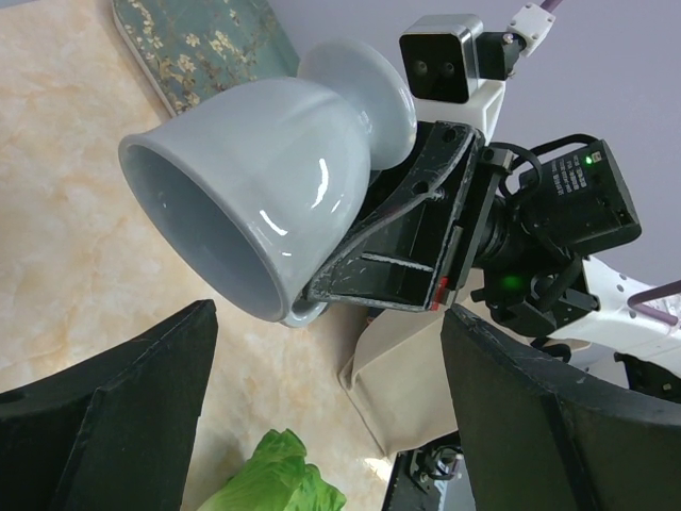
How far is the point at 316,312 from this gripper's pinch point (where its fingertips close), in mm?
66

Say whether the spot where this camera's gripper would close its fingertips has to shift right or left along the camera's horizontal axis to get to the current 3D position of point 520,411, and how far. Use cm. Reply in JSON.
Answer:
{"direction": "right", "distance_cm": 4.0}

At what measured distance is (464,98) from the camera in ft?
0.85

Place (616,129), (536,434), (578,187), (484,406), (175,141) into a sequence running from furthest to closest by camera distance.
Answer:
(616,129) → (578,187) → (175,141) → (484,406) → (536,434)

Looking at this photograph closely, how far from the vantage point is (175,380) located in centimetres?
10.8

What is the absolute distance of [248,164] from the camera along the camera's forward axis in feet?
0.46

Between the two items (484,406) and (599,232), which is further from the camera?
(599,232)

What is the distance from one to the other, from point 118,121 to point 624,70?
648mm

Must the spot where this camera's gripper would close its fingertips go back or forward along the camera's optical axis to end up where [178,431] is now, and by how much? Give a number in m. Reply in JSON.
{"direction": "back", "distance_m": 0.037}

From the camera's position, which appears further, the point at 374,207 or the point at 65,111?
the point at 65,111

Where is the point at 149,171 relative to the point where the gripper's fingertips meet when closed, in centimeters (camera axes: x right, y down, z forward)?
(-6.3, -4.9, 1.1)

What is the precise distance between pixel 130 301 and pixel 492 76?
352mm

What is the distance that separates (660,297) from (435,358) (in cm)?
25.3

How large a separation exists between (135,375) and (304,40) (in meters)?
0.77

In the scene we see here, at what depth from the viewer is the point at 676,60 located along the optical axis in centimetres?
60.6

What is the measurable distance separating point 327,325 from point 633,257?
530 millimetres

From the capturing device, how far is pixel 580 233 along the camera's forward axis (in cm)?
28.5

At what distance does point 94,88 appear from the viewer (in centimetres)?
44.6

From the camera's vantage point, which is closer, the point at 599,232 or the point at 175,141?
the point at 175,141

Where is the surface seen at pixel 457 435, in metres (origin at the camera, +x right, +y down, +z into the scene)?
(0.184, 0.286, 0.735)

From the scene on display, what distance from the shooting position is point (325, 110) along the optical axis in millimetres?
169

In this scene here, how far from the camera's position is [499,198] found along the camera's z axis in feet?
1.00

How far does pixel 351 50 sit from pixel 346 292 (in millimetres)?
107

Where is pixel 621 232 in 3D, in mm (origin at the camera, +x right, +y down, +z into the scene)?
(172, -14, 286)

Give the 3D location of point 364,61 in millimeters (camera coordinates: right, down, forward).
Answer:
(9, -76, 179)

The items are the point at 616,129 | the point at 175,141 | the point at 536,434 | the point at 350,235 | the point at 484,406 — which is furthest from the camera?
the point at 616,129

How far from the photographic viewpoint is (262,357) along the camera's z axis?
525 millimetres
